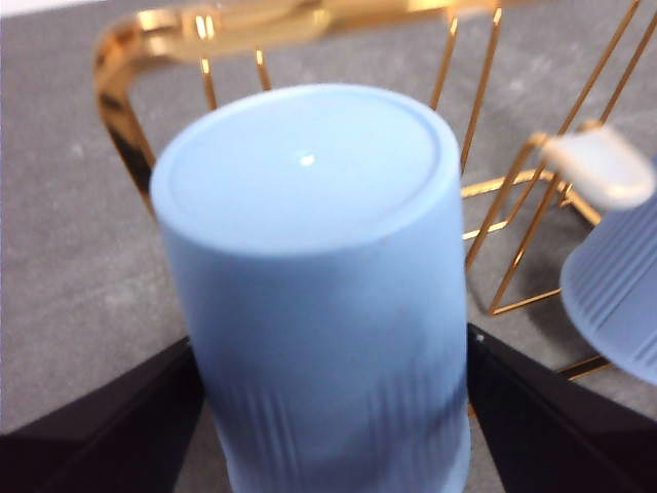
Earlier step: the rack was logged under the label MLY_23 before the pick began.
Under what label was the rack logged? MLY_23
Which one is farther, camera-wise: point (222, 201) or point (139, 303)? point (139, 303)
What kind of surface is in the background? A plain grey surface
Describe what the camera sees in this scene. A light blue, rounded cylindrical object, which looks like an upside-down cup, is held between dark gripper fingers in the foreground. Behind it is a gold wire rack with white-tipped ends, and another blue object is partly visible at the right. Everything is over a plain grey surface.
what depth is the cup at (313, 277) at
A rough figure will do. 3 inches
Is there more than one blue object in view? Yes, a second blue object is partly visible at the right edge.
